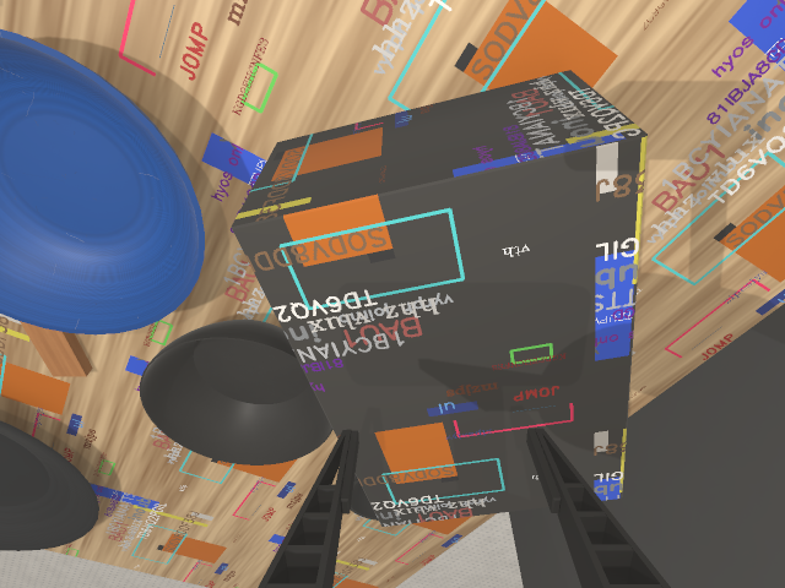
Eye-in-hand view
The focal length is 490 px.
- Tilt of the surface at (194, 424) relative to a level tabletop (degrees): 66
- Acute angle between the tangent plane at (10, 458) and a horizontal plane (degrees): 0
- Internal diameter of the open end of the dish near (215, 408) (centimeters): 12.2
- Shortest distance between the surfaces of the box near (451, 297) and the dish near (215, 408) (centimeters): 1.4
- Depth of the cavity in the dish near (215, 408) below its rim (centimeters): 3.9
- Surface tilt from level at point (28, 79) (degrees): 34
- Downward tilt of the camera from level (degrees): 53
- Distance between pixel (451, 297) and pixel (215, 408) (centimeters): 23.8
